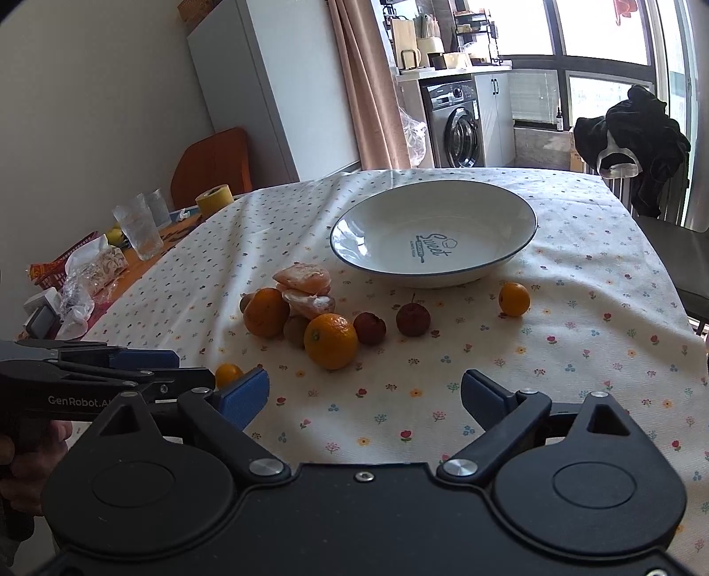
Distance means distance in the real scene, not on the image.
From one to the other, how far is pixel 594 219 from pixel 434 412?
0.297 meters

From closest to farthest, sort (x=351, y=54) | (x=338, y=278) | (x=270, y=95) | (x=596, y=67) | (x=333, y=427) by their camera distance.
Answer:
(x=333, y=427)
(x=338, y=278)
(x=270, y=95)
(x=351, y=54)
(x=596, y=67)

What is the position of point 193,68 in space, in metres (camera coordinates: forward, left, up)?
(1.061, 0.746, 0.982)

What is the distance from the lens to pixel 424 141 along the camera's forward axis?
1.463 m

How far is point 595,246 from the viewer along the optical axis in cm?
26.8

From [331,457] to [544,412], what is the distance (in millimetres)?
134

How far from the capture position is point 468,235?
324 mm

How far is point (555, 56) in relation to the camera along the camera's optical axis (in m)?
1.675

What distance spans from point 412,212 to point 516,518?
0.359 m

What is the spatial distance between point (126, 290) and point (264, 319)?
0.329 m

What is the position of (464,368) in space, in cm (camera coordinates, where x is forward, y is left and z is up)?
(20.5, -6.6, -5.0)

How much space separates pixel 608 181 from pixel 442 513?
4.104 feet

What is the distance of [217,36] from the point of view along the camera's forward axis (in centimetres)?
86.3

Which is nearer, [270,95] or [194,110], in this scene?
[270,95]

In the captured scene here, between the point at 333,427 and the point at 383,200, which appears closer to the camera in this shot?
the point at 333,427

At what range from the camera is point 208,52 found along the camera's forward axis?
94.5 centimetres

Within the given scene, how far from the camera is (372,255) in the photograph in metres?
0.329

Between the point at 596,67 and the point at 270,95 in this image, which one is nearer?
the point at 270,95

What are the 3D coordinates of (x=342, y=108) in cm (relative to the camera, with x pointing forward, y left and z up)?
(112.6, 8.2, 70.3)

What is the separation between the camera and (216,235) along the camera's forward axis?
1.677ft

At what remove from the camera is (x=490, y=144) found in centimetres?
200.1

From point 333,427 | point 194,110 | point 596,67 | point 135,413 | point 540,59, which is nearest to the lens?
point 135,413

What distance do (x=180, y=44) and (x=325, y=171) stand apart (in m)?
0.930
